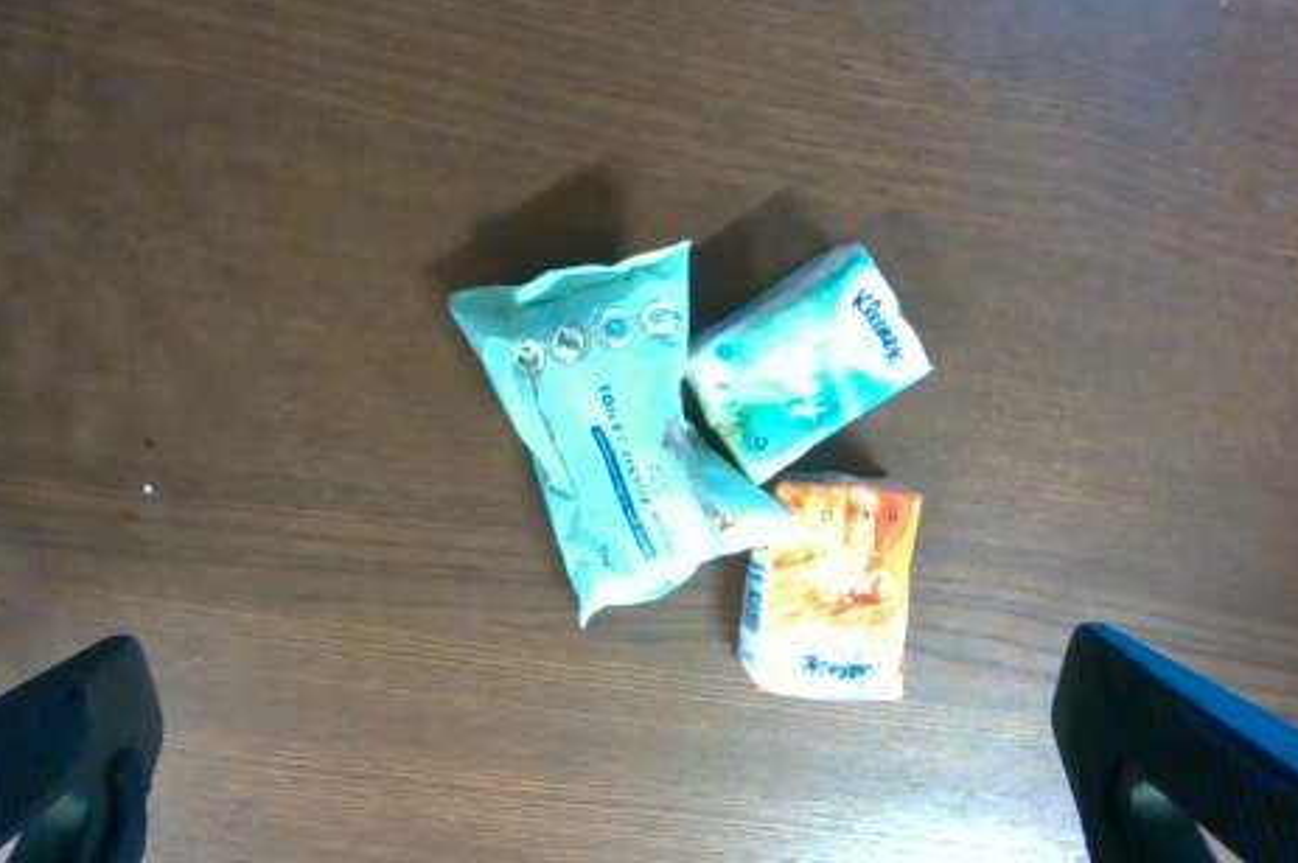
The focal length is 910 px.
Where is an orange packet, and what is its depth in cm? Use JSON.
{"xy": [825, 609], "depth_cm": 31.2}
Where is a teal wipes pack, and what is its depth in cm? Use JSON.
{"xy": [576, 334], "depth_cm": 29.3}
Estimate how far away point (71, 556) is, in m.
0.309
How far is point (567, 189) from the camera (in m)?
0.324
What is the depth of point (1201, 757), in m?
0.073
